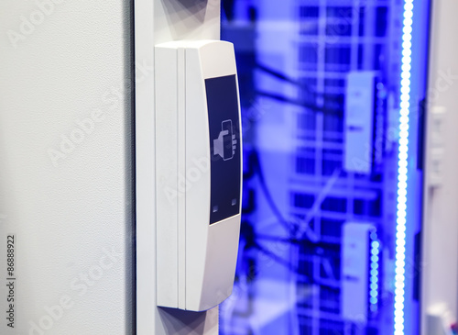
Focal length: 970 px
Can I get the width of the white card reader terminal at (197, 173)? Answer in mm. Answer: 46 millimeters
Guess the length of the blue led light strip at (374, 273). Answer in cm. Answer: 8.2 centimeters
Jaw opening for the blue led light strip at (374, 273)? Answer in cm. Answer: 0.9 centimeters
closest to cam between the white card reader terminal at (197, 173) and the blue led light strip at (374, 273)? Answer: the white card reader terminal
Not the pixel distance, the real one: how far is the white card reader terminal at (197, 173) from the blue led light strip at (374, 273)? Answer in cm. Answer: 54.3 centimeters
